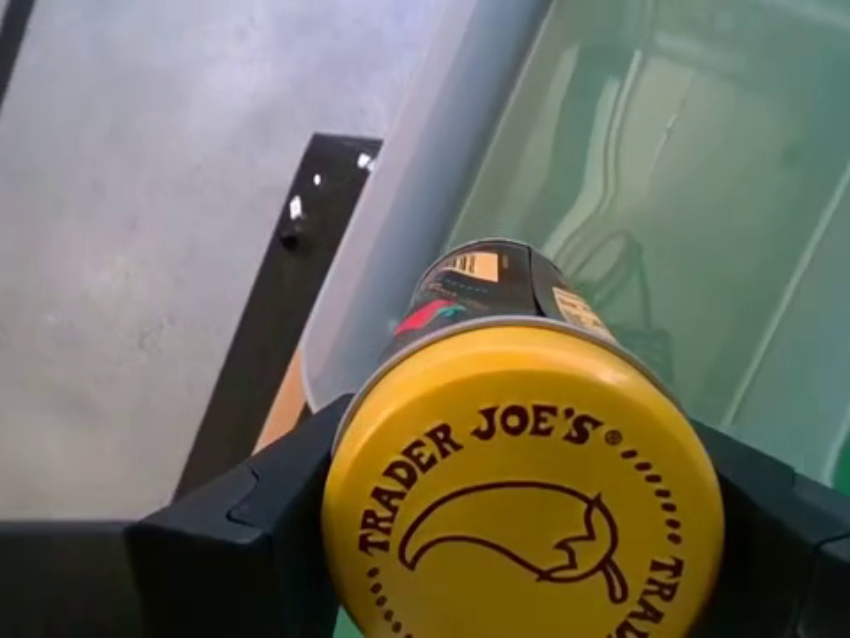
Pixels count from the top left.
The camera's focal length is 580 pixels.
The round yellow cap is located 2 inches from the end effector's fingertips.
